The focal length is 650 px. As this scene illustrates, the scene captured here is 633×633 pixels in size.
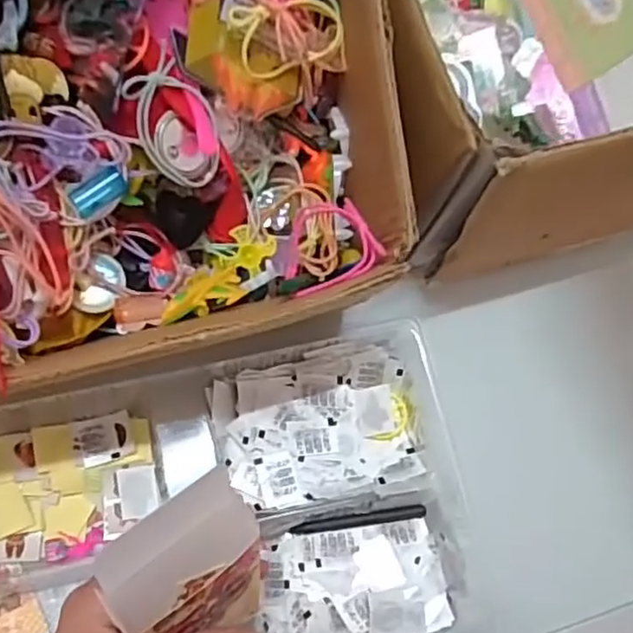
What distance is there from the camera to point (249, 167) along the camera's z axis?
14.90 inches

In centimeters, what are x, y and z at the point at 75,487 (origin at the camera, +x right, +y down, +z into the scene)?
(-15.5, 11.0, 38.9)

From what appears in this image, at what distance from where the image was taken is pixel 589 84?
360 mm

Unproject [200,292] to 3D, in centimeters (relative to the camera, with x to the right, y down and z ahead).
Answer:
(-6.1, -1.1, 33.9)

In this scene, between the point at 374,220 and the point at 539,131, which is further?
the point at 539,131

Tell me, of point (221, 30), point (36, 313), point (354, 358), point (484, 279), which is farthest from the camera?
point (484, 279)

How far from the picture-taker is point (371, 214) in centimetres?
35.2

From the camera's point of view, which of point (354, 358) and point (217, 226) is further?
point (354, 358)

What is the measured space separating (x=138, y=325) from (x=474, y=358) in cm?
26.5

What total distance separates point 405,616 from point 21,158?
1.087 ft

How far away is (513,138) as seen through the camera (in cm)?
46.5

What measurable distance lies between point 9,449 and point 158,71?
9.36 inches

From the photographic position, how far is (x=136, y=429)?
402mm

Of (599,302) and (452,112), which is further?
(599,302)

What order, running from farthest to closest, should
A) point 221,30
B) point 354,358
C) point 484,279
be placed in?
point 484,279 → point 354,358 → point 221,30

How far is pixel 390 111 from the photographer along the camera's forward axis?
1.066ft

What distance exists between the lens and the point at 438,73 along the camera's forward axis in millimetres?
348

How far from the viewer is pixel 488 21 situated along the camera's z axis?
18.95 inches

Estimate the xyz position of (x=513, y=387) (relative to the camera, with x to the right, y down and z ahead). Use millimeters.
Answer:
(144, 56, 491)

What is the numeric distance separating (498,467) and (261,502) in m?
0.195

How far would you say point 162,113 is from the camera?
32.9 cm

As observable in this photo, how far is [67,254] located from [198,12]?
12.9 cm

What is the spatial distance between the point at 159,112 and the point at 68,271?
8.9 cm
